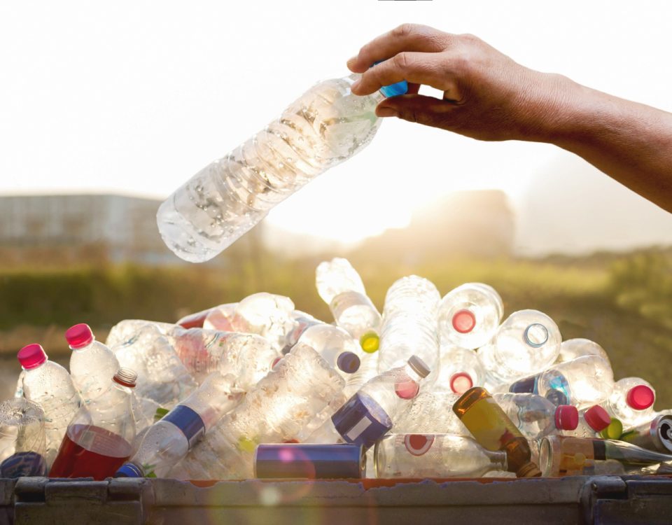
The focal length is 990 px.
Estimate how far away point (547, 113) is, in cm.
104.7
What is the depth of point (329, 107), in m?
1.398
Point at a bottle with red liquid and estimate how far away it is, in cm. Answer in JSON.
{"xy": [99, 432], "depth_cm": 106.3}
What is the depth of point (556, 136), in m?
1.074
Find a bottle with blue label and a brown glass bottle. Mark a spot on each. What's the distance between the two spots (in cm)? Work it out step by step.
Bottle with blue label: at (181, 428), depth: about 108.6 cm
Brown glass bottle: at (495, 430), depth: about 107.5 cm
Offset in the image plane: about 34.2 cm
Depth offset = 108.6 - 107.5 = 1.1 cm
Straight-line distance = sqrt(offset in the image plane^2 + depth offset^2) = sqrt(34.2^2 + 1.1^2) = 34.2 cm
